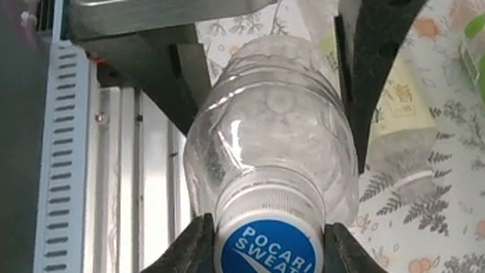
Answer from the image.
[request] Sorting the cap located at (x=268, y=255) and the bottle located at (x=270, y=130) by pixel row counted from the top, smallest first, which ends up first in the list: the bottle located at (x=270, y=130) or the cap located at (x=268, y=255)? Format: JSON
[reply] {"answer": "the bottle"}
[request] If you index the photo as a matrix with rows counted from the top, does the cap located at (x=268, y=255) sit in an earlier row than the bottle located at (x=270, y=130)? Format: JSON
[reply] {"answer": "no"}
